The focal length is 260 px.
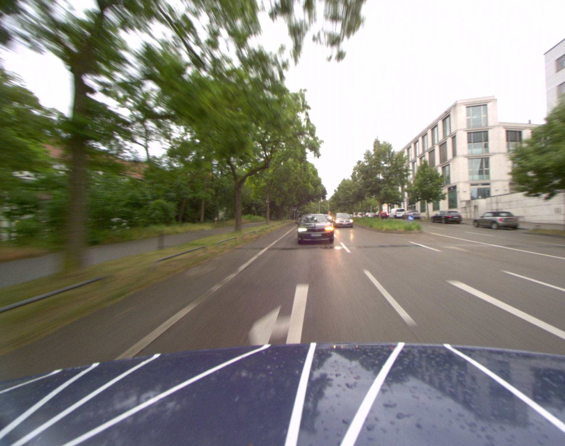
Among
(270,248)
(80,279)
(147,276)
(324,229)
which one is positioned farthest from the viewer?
(324,229)

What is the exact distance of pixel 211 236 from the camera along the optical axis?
57.8 ft

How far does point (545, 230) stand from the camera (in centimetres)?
1588

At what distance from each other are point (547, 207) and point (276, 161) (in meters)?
26.0

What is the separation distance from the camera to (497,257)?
8013 mm

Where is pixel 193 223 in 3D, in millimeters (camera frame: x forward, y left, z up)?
(24666, 7786, 40)

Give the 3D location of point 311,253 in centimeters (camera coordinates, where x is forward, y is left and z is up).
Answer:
(1024, -122, -120)

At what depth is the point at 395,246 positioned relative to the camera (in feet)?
36.5

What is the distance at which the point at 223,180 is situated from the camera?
27883mm

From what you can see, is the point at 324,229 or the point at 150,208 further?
the point at 150,208

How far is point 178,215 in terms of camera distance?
2386 centimetres

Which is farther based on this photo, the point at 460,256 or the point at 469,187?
the point at 469,187

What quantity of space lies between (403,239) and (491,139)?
33655 mm

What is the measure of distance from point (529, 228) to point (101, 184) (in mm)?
25441

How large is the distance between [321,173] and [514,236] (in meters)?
28.8

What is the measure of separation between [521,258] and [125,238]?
16.6 m

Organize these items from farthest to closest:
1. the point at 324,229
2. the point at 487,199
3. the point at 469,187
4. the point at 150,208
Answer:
the point at 469,187 > the point at 487,199 > the point at 150,208 > the point at 324,229

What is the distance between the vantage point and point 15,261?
8.88m

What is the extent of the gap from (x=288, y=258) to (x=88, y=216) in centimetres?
1033

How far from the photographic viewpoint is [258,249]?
12359 mm

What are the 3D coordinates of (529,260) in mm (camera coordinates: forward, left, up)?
(7479, -7926, -1205)

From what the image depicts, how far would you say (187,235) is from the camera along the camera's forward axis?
1822 centimetres

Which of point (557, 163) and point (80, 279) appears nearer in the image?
point (80, 279)
